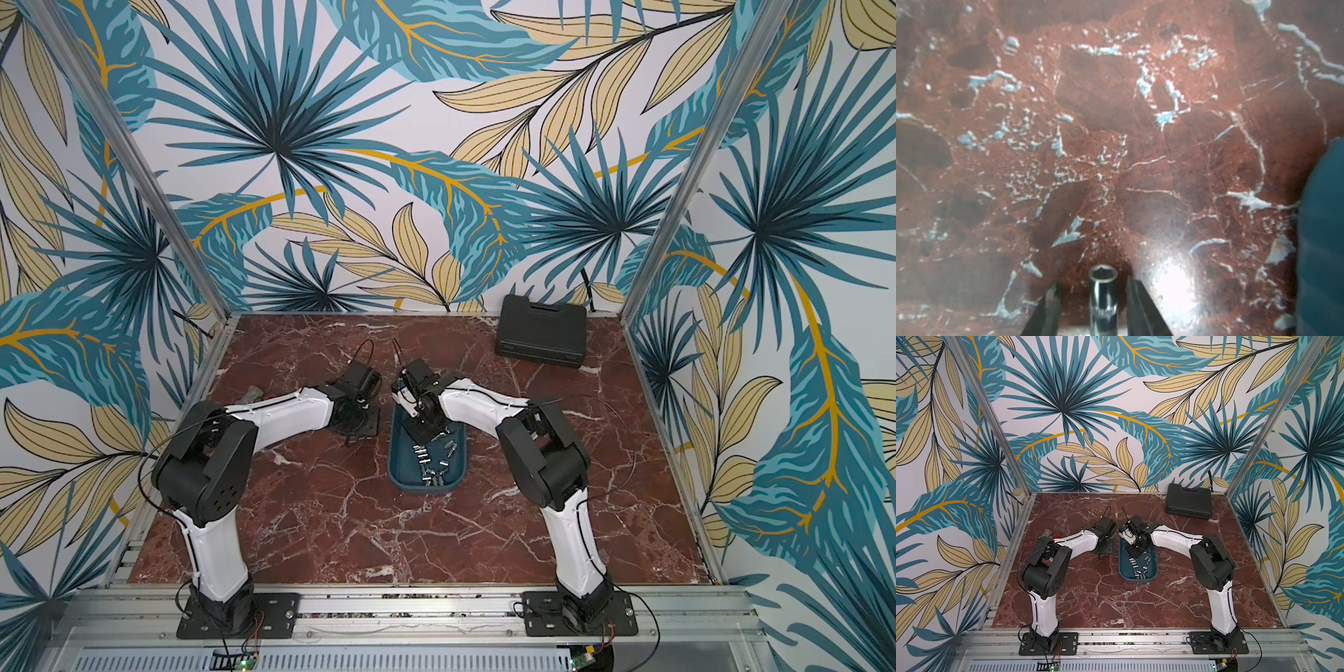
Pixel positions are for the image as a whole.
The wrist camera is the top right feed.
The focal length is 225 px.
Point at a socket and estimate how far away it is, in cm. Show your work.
Pixel: (1102, 303)
Edges: (1089, 305), (1117, 305)
Apparent size = 1117 - 1089 = 28 px
True size: about 1.1 cm
Depth = focal length * true size / apparent size = 225 * 1.1 / 28 = 8.8 cm
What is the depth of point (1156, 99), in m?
0.092
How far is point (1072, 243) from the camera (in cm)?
9.6
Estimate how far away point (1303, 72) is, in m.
0.093
